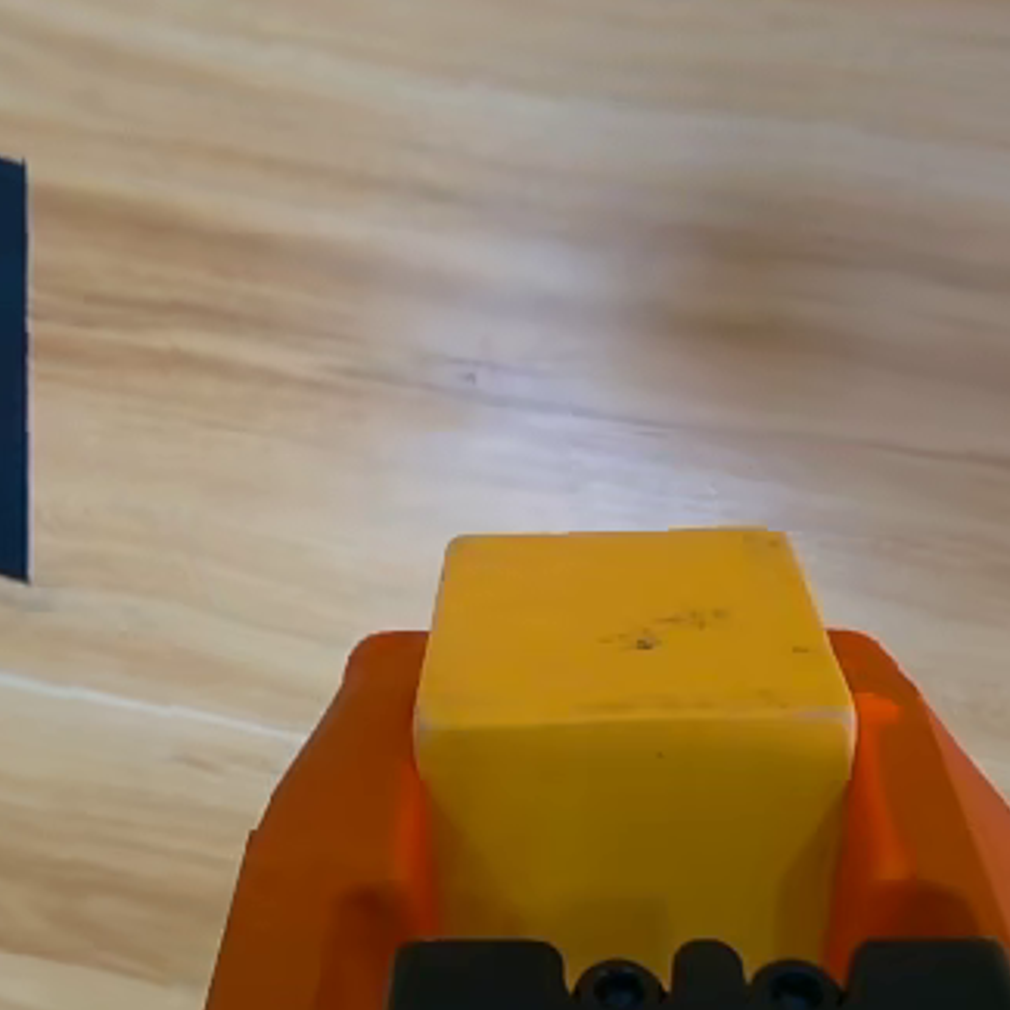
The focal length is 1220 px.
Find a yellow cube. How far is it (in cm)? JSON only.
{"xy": [635, 703], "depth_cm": 11.6}
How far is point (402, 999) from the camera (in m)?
0.079
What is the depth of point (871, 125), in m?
0.246
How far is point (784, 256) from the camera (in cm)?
25.7
